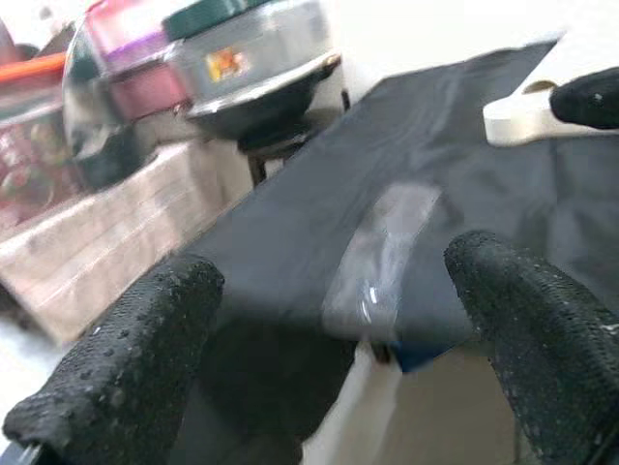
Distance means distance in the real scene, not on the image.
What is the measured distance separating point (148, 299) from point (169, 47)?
0.92 meters

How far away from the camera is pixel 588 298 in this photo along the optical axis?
0.07 metres

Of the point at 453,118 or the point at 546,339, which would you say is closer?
the point at 546,339

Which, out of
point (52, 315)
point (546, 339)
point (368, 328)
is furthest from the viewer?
point (52, 315)

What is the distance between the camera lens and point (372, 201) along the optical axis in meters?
0.38

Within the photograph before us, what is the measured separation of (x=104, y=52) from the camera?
936 millimetres

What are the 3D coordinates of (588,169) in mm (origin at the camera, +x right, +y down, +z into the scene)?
(224, -52, 322)

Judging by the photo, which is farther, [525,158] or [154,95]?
[154,95]

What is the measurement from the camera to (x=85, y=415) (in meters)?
0.05

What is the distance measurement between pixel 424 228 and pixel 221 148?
0.82 m

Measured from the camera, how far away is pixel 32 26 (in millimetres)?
1176

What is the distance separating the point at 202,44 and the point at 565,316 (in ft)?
2.96

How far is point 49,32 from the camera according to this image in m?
1.18

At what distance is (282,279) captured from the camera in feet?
1.03

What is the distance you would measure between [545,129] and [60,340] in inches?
33.72

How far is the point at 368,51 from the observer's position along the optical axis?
941 millimetres

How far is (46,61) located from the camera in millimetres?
790

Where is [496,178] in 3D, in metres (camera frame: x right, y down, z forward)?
(0.162, -0.048, 0.351)

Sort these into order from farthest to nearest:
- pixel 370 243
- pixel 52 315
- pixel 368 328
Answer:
1. pixel 52 315
2. pixel 370 243
3. pixel 368 328

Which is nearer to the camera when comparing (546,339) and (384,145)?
(546,339)

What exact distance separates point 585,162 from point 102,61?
3.257 ft

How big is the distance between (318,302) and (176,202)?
2.501 ft

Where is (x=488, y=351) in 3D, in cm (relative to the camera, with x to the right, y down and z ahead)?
(3.9, 2.6, 8.7)
